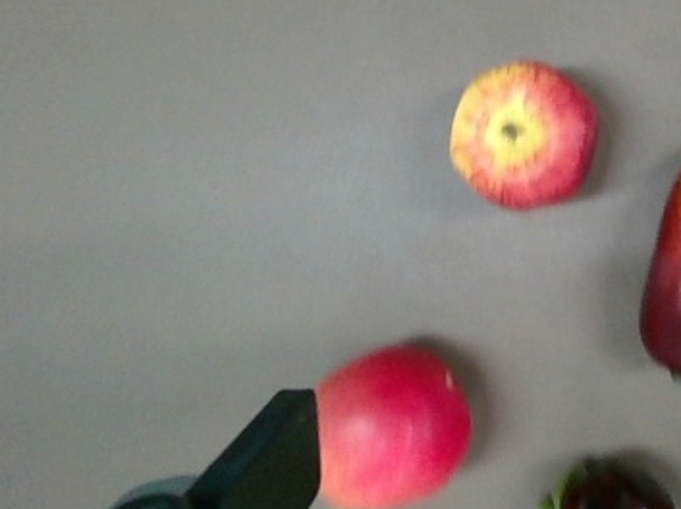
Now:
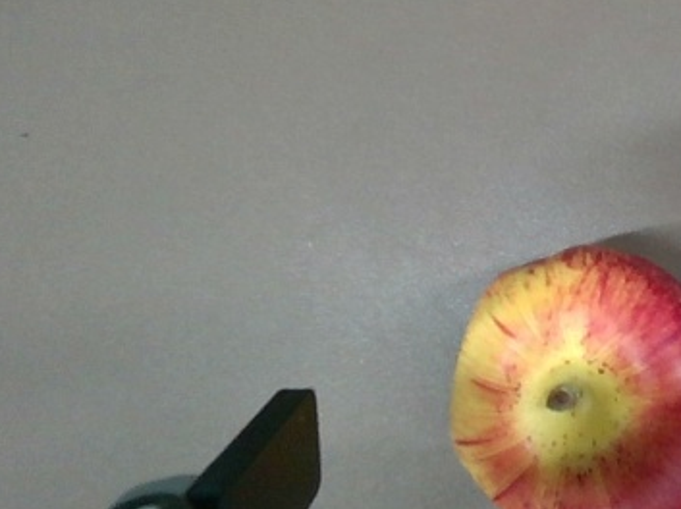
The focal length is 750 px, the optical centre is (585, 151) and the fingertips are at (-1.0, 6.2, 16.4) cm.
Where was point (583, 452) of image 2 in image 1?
[517, 157]
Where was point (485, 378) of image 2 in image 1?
[471, 115]
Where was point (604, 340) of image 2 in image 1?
[534, 101]
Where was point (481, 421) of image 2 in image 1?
[467, 137]
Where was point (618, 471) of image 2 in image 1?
[534, 167]
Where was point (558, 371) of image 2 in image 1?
[509, 115]
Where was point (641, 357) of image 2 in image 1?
[551, 111]
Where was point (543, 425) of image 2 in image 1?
[498, 142]
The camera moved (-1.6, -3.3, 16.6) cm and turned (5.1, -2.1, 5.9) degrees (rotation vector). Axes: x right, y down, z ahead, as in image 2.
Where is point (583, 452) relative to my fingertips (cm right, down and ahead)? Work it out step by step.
In image 1: (517, 157)
Lens distortion: small
With the camera's turn undone = (517, 157) rotated by (-5.1, 2.1, -5.9) degrees = (549, 229)
Parallax in y = 229 - 452 = -223 px
Pixels from centre = 229 - 151 = 78 px
Depth = (focal length × move down - pixels from centre × move ahead) / parallax = (750 × (-3.3) - 78 × 16.6) / (-223) = (-2475 - 1294.8) / (-223) = -3769.8 / (-223) = 16.9 cm
Right of the camera = (x - centre x) × depth / focal length = (583 - 585) × 16.9 / 750 = 0.0 cm
Down from the camera = (y - centre y) × depth / focal length = (452 - 151) × 16.9 / 750 = 6.8 cm
Offset = (right, down, depth) - fingertips = (0.0, 6.8, 16.9) - (-1.0, 6.2, 16.4) = (1.0, 0.6, 0.5) cm
Is that point where the fingertips would close? yes
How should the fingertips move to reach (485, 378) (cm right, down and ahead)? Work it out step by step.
In image 1: (471, 115)
Lens distortion: small
With the camera's turn undone = (471, 115) rotated by (-5.1, 2.1, -5.9) degrees = (499, 192)
Parallax in y = 192 - 378 = -186 px
Pixels from centre = 192 - 151 = 41 px
Depth = (focal length × move down - pixels from centre × move ahead) / parallax = (750 × (-3.3) - 41 × 16.6) / (-186) = (-2475 - 680.6) / (-186) = -3155.6 / (-186) = 17.0 cm
Right of the camera = (x - centre x) × depth / focal length = (485 - 585) × 17.0 / 750 = -2.3 cm
Down from the camera = (y - centre y) × depth / focal length = (378 - 151) × 17.0 / 750 = 5.1 cm
Offset = (right, down, depth) - fingertips = (-2.3, 5.1, 17.0) - (-1.0, 6.2, 16.4) = (-1.3, -1.1, 0.6) cm
Is that point where the fingertips would close? maybe
